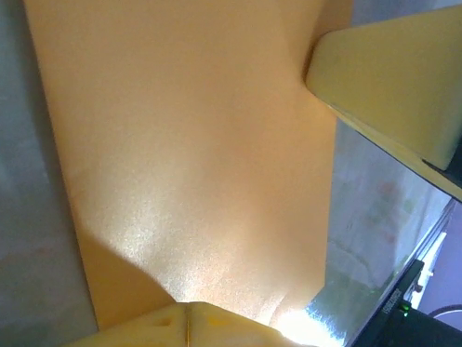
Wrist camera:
**Question:** In the robot's wrist image, does the tool tip move up or down to aim at the orange paper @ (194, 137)?
**Answer:** up

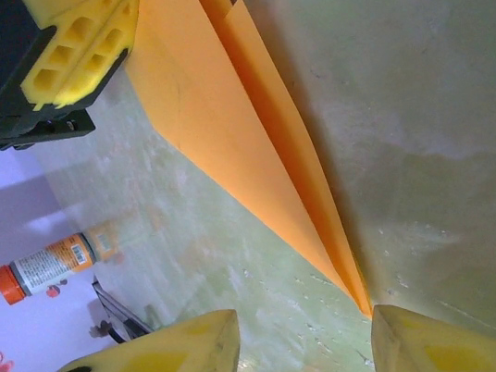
**Question:** In the robot's wrist image, does the tool tip move up or down to aim at the paper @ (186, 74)?
**Answer:** up

